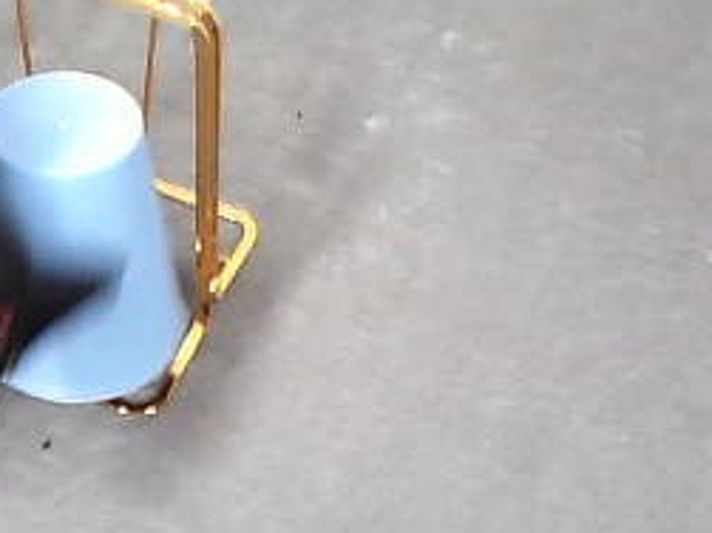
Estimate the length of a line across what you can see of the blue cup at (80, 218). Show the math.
Actual size ≈ 12.9 cm
Edge pixels: (62, 73), (104, 399)
Size in pixels = √((104 − 62)² + (399 − 73)²) = 329 px
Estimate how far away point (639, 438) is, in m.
0.557
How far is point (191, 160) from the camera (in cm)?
63.6
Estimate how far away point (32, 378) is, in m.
0.503
